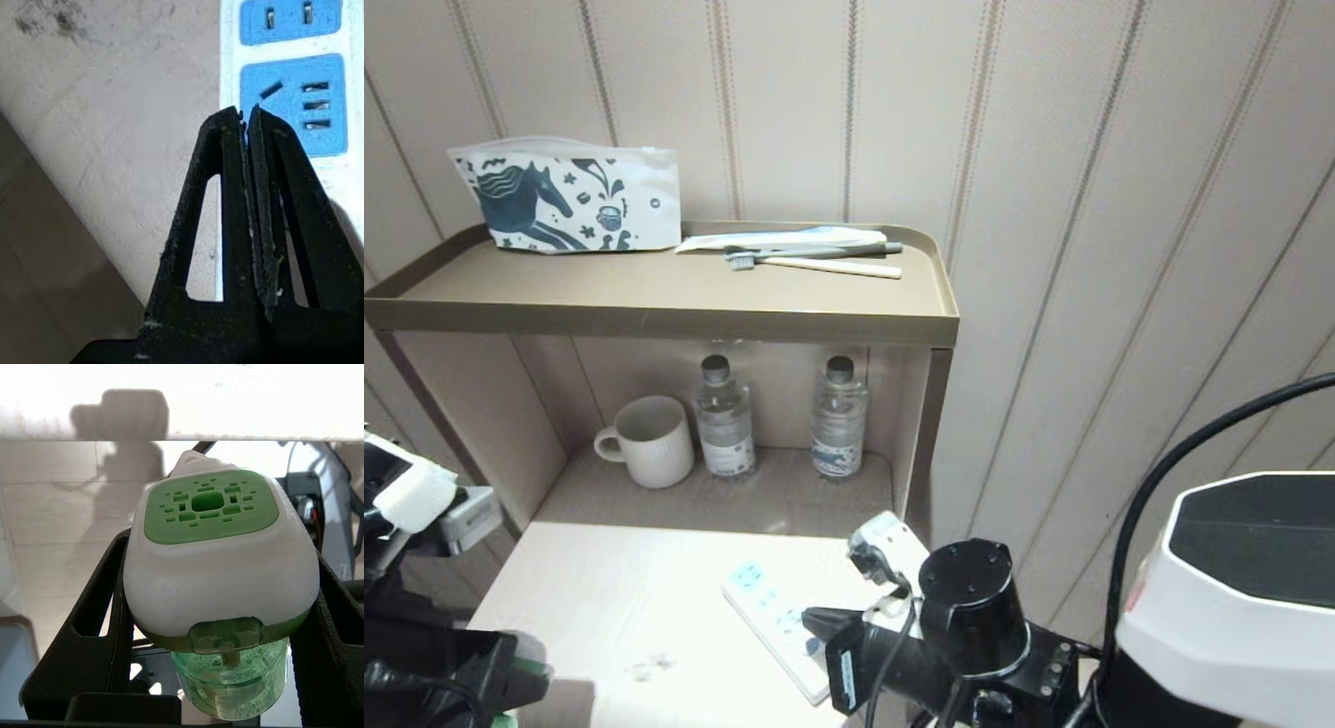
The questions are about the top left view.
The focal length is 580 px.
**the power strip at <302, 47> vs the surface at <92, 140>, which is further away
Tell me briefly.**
the surface at <92, 140>

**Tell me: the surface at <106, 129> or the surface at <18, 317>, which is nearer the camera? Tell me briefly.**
That would be the surface at <106, 129>.

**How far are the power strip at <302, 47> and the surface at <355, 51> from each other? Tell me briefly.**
roughly 17 millimetres

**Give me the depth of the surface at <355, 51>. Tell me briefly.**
Looks like 178 millimetres.

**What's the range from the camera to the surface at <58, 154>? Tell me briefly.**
249 millimetres from the camera.

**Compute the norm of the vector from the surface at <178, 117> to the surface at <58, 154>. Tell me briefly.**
roughly 57 millimetres

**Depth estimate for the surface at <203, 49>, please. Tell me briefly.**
I'd say 236 millimetres.

